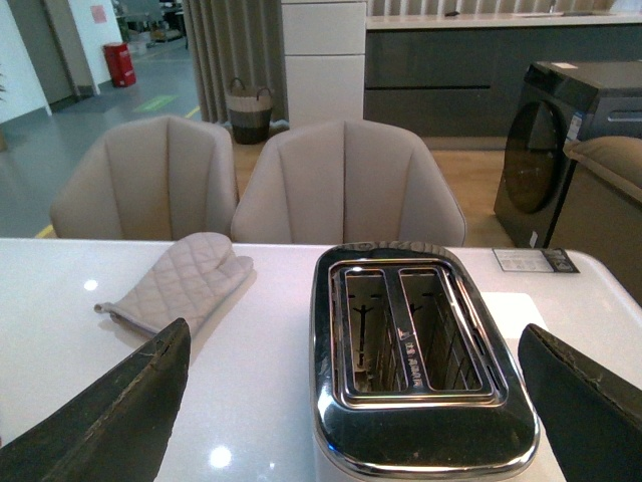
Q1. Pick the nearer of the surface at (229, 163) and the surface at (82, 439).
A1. The surface at (82, 439)

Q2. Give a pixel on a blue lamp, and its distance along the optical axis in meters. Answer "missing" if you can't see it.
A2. missing

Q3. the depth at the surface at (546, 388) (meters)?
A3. Roughly 0.089 m

